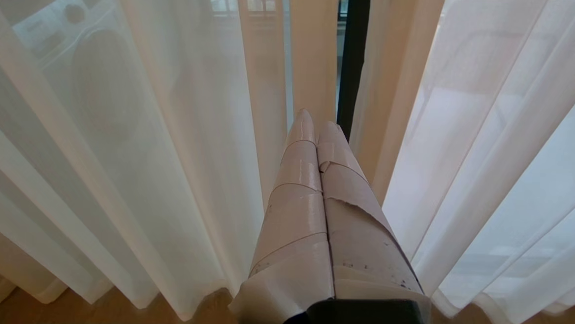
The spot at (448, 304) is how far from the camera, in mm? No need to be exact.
About 1101 millimetres
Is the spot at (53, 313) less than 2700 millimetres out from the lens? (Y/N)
Y
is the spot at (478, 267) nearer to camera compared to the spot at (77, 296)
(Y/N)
Y
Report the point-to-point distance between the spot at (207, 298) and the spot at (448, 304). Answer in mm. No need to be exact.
About 867 millimetres
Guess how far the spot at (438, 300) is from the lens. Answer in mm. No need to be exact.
About 1106 millimetres
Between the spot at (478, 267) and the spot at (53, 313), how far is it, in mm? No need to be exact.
About 1467 millimetres
